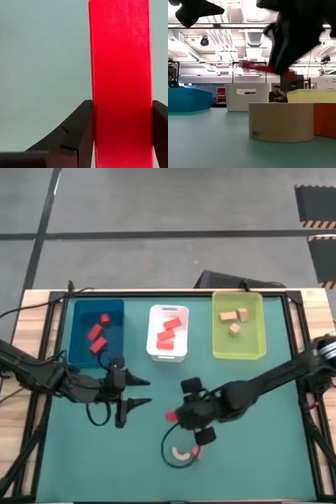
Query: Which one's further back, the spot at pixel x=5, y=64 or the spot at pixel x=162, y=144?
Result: The spot at pixel x=5, y=64
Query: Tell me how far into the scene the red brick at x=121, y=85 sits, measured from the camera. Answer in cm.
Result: About 8.7 centimeters
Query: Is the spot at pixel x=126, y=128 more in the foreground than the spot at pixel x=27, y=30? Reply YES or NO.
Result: YES
